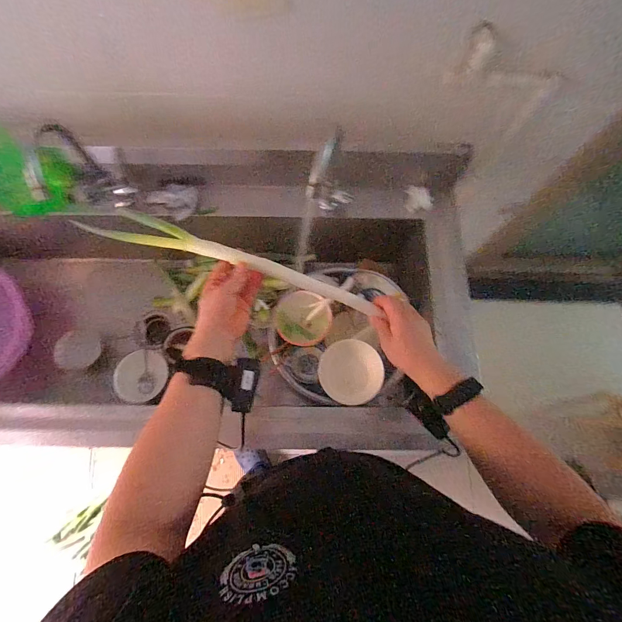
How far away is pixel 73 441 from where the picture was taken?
56.6 centimetres

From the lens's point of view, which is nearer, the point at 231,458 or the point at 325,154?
the point at 325,154

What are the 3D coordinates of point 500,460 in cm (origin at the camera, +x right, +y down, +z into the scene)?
(22.5, 17.7, 39.3)

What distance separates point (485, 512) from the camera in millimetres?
528

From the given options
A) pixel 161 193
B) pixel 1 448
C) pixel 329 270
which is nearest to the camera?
pixel 161 193

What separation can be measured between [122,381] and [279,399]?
0.38 m

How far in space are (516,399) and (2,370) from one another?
3.640 feet

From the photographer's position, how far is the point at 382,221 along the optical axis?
2.509ft

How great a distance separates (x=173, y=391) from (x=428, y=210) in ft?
2.04

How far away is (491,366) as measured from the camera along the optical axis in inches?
24.83

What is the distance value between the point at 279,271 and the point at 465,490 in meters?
0.47

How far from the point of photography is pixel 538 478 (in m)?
0.37

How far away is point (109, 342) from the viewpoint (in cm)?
85.2

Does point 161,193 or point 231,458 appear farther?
point 231,458

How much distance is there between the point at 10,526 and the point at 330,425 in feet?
4.91

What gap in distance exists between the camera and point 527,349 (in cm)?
59.5

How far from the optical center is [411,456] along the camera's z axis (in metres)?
0.60

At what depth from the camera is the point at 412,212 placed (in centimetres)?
74.1

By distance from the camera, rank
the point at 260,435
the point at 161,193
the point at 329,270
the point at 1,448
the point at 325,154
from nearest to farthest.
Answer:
the point at 325,154 → the point at 260,435 → the point at 161,193 → the point at 329,270 → the point at 1,448

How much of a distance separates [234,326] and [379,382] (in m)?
0.40

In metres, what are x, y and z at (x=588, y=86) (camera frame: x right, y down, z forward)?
(0.490, -0.396, 0.599)

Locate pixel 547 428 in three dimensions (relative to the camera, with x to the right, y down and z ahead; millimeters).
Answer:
(387, 192, 545)

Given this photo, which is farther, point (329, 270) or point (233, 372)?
point (329, 270)
